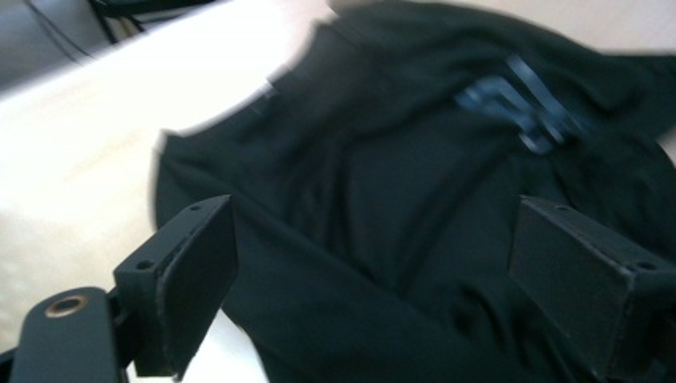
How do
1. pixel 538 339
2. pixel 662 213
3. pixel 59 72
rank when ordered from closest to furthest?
pixel 538 339 → pixel 662 213 → pixel 59 72

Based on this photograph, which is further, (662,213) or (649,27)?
(649,27)

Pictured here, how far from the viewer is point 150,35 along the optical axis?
0.307 meters

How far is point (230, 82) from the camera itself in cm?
27.8

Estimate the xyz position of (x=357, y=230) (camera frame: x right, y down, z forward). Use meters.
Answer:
(0.012, 0.023, 0.206)

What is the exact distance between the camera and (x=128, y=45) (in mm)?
299

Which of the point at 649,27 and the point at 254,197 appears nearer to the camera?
the point at 254,197

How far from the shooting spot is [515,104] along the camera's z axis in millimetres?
262

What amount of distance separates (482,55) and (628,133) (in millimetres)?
122

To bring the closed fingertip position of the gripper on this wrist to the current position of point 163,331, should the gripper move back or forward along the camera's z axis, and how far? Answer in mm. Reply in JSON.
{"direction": "back", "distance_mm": 49}

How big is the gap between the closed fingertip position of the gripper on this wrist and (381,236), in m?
0.094

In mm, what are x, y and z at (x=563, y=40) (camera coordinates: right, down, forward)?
(197, -132, 300)

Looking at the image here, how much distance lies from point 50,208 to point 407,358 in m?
0.235

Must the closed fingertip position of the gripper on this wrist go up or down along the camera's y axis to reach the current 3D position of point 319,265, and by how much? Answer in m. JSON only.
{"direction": "down", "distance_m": 0.033}

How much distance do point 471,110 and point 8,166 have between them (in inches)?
12.89

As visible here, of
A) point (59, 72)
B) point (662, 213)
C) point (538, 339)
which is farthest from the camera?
point (59, 72)

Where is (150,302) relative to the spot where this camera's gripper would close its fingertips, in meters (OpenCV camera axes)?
(-0.044, 0.013, -0.050)

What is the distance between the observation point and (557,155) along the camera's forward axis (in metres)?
0.238

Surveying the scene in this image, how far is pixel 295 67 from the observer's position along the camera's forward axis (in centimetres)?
28.2

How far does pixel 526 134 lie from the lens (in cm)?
24.8

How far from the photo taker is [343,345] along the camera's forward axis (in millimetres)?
169

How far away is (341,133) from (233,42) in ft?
0.472

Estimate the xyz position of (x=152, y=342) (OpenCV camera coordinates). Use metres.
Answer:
(-0.035, 0.029, 0.065)

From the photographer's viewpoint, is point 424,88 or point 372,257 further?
point 424,88

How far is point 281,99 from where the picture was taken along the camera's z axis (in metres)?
0.260

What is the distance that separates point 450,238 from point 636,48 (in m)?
0.273

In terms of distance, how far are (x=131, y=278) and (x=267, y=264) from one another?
0.133 metres
